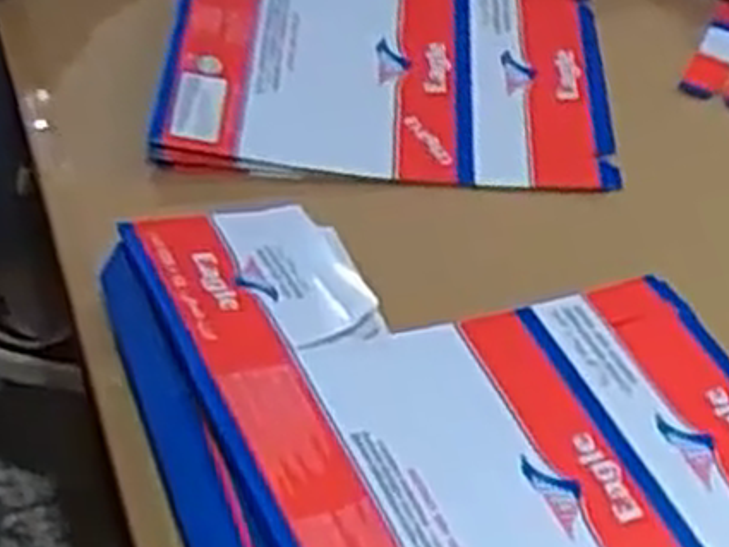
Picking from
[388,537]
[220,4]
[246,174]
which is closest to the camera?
[388,537]

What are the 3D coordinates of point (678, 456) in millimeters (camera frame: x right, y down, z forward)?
(166, 97, 706)

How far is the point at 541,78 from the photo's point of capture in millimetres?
949

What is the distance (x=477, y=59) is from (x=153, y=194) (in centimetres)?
25.0

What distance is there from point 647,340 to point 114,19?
17.40 inches

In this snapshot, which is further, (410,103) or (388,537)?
(410,103)

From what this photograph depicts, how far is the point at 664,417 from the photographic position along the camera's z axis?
72.3cm

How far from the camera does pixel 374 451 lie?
0.661 meters

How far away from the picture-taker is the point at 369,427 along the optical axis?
2.195 ft

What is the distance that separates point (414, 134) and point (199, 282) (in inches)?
9.34

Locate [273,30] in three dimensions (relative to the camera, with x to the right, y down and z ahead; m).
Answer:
(-0.064, -0.173, 0.956)

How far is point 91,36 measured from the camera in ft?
3.129

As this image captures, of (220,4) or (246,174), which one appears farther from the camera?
(220,4)

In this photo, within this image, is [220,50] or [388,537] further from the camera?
[220,50]

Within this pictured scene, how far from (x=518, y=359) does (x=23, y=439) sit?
113.0cm

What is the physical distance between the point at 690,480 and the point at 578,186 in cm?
24.7

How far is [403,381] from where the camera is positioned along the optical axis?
0.699 m

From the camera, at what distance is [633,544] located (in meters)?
0.662

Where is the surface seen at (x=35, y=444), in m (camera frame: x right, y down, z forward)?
(-0.399, 0.208, 1.710)

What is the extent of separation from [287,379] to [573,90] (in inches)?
14.75

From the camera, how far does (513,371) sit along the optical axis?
72.9cm

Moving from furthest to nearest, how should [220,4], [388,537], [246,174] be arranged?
1. [220,4]
2. [246,174]
3. [388,537]

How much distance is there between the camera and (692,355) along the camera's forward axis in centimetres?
76.4
